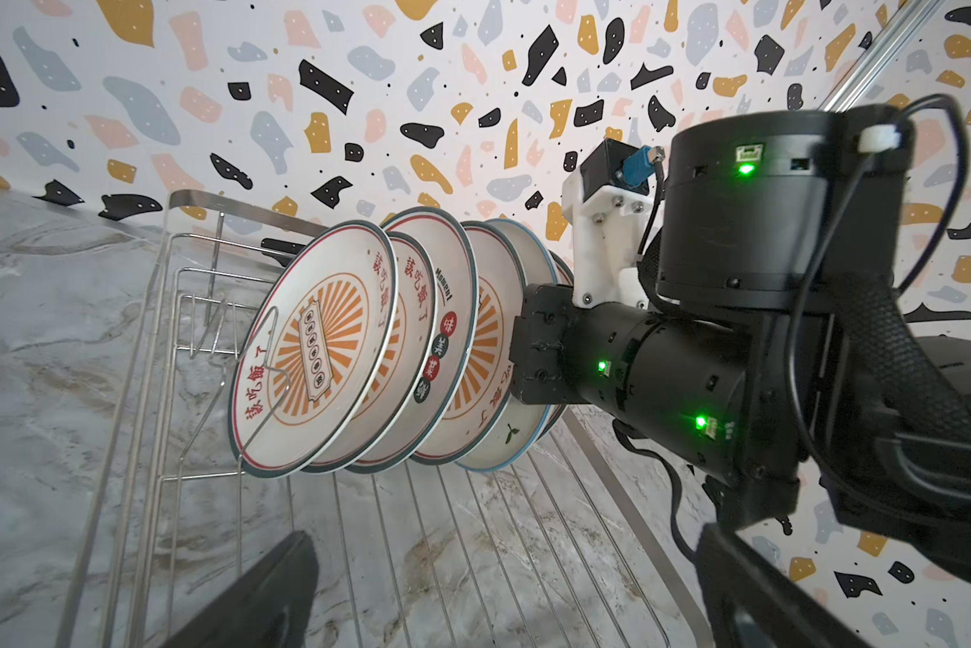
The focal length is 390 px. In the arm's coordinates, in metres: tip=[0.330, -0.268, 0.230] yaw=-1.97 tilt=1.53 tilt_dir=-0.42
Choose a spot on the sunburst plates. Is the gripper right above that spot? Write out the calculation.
Sunburst plates: at (317, 350)
Spot straight below the gripper: below the picture
Offset right in the picture ~ -0.085 m
Offset up in the picture ~ 0.189 m
Picture right, in the arm's axes = (cos(yaw), sin(yaw)) = (cos(-1.97), sin(-1.97)) = (-0.389, -0.921)
Picture up, in the arm's axes = (-sin(yaw), cos(yaw)) = (0.921, -0.389)
Move = offset right * picture right + offset up * picture up = -0.085 * (-0.389, -0.921) + 0.189 * (0.921, -0.389) = (0.207, 0.005) m
Goal = tip + move = (0.330, -0.268) + (0.207, 0.005) = (0.537, -0.263) m
Distance to move = sqrt(0.207**2 + 0.005**2) = 0.207 m
Lined up (within 0.02 m)? 0.207 >= 0.02, so no
